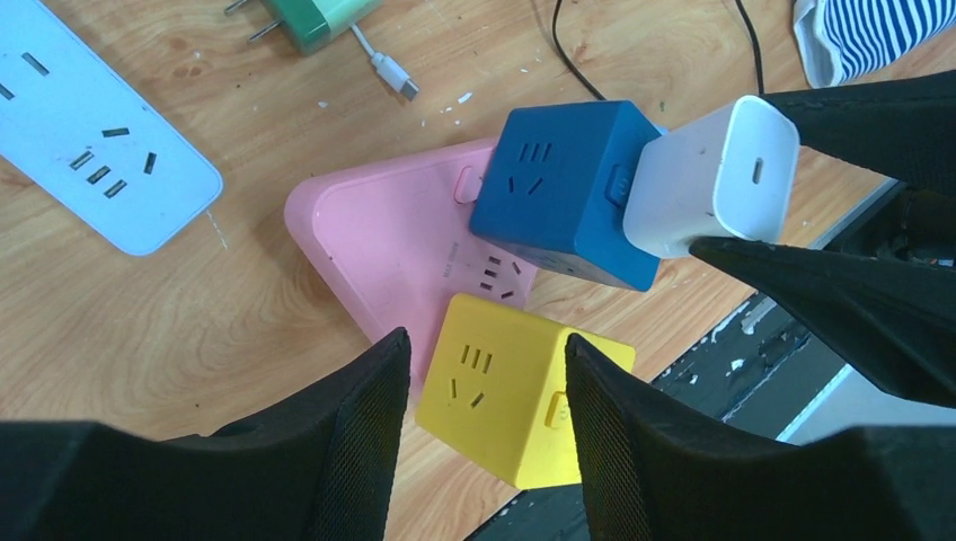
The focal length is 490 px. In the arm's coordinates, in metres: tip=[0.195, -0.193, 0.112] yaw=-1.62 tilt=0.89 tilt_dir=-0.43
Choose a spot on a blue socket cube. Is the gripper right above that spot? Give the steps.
Blue socket cube: pixel (559, 177)
Going straight down, the gripper lands at: (424, 309)
Offset right in the image ≈ 0.035 m
Offset up in the image ≈ 0.053 m
Image right, in the arm's axes = (cos(yaw), sin(yaw)) = (cos(-1.62), sin(-1.62)) = (-0.049, -0.999)
Image up, in the arm's axes = (-sin(yaw), cos(yaw)) = (0.999, -0.049)
Move = offset right × image right + offset up × image up = 0.035 × (-0.049, -0.999) + 0.053 × (0.999, -0.049) = (0.051, -0.038) m
Goal = tip + move = (0.195, -0.193) + (0.051, -0.038) = (0.246, -0.231) m
Distance to move = √(0.051² + (-0.038)²) = 0.064 m
Lined up (within 0.02 m)? 0.064 ≥ 0.02, so no
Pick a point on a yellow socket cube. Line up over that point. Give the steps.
Yellow socket cube: pixel (493, 408)
Going straight down, the gripper lands at: (424, 309)
Offset right in the image ≈ 0.014 m
Offset up in the image ≈ -0.031 m
Image right, in the arm's axes = (cos(yaw), sin(yaw)) = (cos(-1.62), sin(-1.62)) = (-0.049, -0.999)
Image up, in the arm's axes = (-sin(yaw), cos(yaw)) = (0.999, -0.049)
Move = offset right × image right + offset up × image up = 0.014 × (-0.049, -0.999) + (-0.031) × (0.999, -0.049) = (-0.032, -0.012) m
Goal = tip + move = (0.195, -0.193) + (-0.032, -0.012) = (0.163, -0.205) m
Distance to move = √((-0.032)² + (-0.012)²) = 0.034 m
Already lined up (within 0.02 m)? 0.034 ≥ 0.02, so no
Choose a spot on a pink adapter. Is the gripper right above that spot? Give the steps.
Pink adapter: pixel (380, 214)
Going straight down, the gripper lands at: (424, 309)
Offset right in the image ≈ -0.020 m
Offset up in the image ≈ 0.039 m
Image right, in the arm's axes = (cos(yaw), sin(yaw)) = (cos(-1.62), sin(-1.62)) = (-0.049, -0.999)
Image up, in the arm's axes = (-sin(yaw), cos(yaw)) = (0.999, -0.049)
Move = offset right × image right + offset up × image up = -0.020 × (-0.049, -0.999) + 0.039 × (0.999, -0.049) = (0.040, 0.018) m
Goal = tip + move = (0.195, -0.193) + (0.040, 0.018) = (0.235, -0.175) m
Distance to move = √(0.040² + 0.018²) = 0.044 m
Lined up (within 0.02 m)? 0.044 ≥ 0.02, so no
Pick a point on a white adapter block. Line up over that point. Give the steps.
White adapter block: pixel (88, 140)
Going straight down, the gripper lands at: (424, 309)
Offset right in the image ≈ -0.117 m
Offset up in the image ≈ 0.060 m
Image right, in the arm's axes = (cos(yaw), sin(yaw)) = (cos(-1.62), sin(-1.62)) = (-0.049, -0.999)
Image up, in the arm's axes = (-sin(yaw), cos(yaw)) = (0.999, -0.049)
Move = offset right × image right + offset up × image up = -0.117 × (-0.049, -0.999) + 0.060 × (0.999, -0.049) = (0.066, 0.114) m
Goal = tip + move = (0.195, -0.193) + (0.066, 0.114) = (0.261, -0.079) m
Distance to move = √(0.066² + 0.114²) = 0.132 m
Already lined up (within 0.02 m)? 0.132 ≥ 0.02, so no
